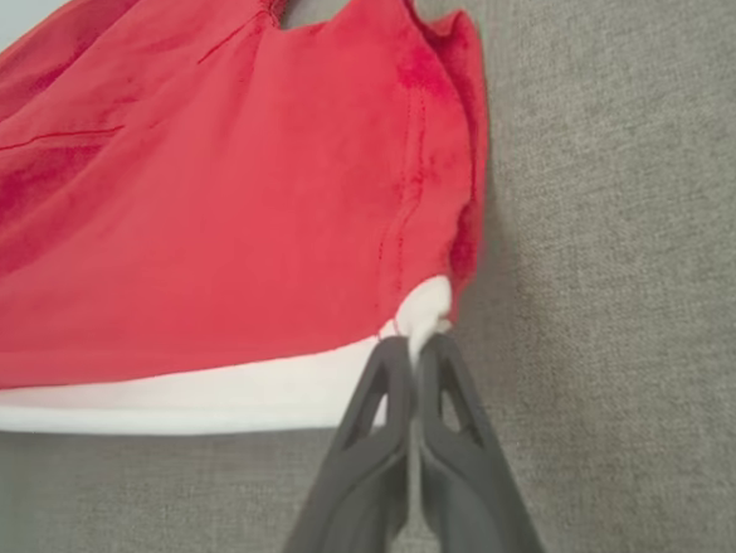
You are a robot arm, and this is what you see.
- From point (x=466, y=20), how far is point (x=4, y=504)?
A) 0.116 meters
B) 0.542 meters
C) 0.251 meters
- C
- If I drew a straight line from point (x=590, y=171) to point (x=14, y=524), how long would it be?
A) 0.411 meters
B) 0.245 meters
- B
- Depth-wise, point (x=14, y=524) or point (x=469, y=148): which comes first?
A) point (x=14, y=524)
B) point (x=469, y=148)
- B
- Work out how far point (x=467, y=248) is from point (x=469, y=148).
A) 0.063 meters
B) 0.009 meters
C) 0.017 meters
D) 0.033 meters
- D
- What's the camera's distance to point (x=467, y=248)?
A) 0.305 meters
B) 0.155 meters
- B
